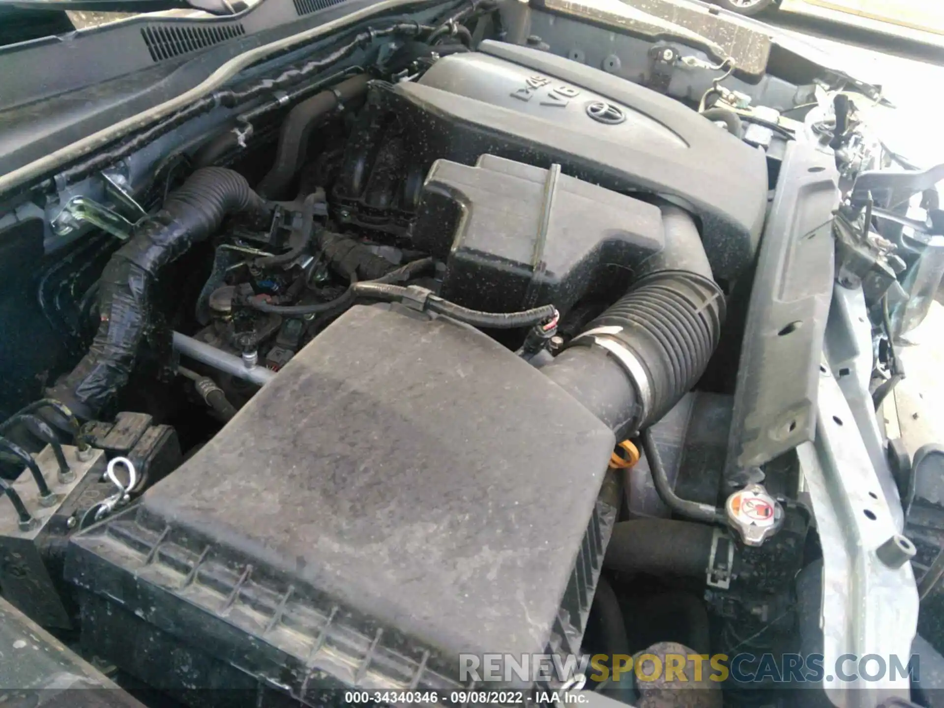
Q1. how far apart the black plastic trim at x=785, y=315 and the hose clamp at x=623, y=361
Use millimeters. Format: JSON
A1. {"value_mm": 218}

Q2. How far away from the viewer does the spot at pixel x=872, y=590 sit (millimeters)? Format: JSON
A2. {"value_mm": 681}

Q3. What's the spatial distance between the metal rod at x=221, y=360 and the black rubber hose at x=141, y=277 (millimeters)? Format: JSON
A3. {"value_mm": 115}

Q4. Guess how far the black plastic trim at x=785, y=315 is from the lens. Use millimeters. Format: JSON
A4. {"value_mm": 872}

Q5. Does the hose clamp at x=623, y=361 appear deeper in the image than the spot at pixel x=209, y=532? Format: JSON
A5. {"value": true}

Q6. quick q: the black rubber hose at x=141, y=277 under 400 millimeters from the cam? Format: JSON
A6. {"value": false}

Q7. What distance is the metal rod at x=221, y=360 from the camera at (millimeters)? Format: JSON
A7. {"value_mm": 883}

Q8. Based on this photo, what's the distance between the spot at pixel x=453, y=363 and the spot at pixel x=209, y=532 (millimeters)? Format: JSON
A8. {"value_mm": 209}

